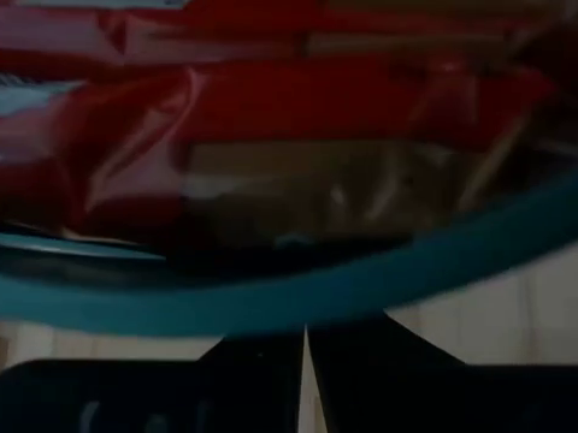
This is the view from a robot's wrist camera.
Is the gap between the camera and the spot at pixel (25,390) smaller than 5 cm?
yep
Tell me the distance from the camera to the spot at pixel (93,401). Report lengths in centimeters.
~3.3 cm
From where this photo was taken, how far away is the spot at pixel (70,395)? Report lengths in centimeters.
~3.3 cm
